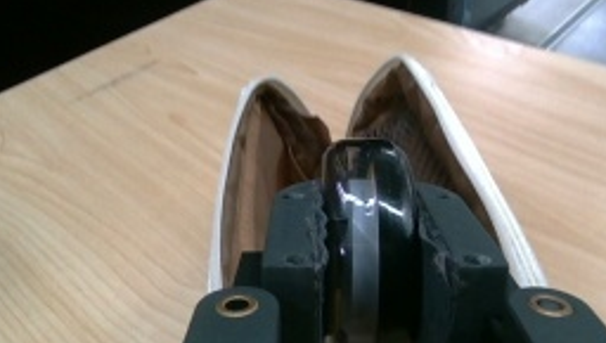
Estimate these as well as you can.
Which one is less deep in the scene, the surface at (136, 41) or the surface at (514, 251)?
Answer: The surface at (514, 251).
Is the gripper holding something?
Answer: Yes, it is.
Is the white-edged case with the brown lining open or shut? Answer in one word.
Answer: Open
Which object, the surface at (365, 46) or the point at pixel (368, 218), has more distance to the camera?
Answer: The surface at (365, 46).
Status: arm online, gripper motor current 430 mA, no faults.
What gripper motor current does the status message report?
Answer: The gripper motor current is 430 mA.
which is deeper the surface at (545, 199) or the surface at (476, 119)
Answer: The surface at (476, 119).
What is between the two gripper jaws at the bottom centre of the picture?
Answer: A glossy black rounded object
